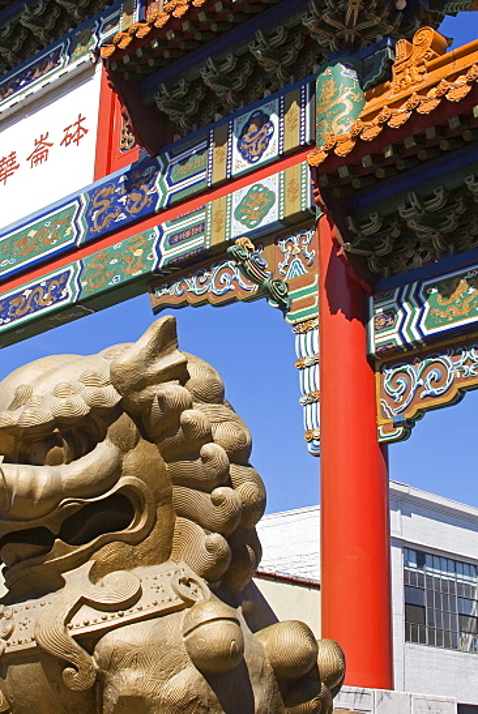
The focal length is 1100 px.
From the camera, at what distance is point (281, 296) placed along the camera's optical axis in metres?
6.85

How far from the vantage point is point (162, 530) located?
3039 millimetres

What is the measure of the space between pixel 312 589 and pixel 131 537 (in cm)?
1556

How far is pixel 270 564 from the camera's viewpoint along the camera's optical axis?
2165 centimetres

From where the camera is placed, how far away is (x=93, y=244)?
8427mm

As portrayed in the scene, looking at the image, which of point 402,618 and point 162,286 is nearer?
point 162,286

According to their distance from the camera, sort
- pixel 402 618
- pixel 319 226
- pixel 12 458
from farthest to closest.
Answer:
pixel 402 618 → pixel 319 226 → pixel 12 458

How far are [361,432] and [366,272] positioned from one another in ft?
3.30

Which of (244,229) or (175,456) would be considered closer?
(175,456)

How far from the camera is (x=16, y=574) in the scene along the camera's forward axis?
3.01 m

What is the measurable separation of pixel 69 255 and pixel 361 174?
3.06 m

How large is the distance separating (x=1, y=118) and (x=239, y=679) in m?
8.25

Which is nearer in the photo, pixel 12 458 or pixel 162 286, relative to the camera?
pixel 12 458

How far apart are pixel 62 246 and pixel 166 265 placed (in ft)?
4.49

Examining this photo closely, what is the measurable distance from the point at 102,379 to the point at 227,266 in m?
4.29

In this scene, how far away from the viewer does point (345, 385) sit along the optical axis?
20.7ft

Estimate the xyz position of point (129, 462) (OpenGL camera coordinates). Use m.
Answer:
(-0.30, -0.29, -2.99)

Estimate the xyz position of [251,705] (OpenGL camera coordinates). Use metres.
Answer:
(0.03, -0.89, -2.81)

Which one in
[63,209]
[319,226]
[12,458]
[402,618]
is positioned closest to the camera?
[12,458]

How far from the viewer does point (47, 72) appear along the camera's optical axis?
32.3 ft

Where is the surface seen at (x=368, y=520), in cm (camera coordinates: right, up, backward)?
(71, -90, -605)

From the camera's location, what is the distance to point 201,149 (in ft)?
25.6

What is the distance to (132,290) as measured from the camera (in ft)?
26.1
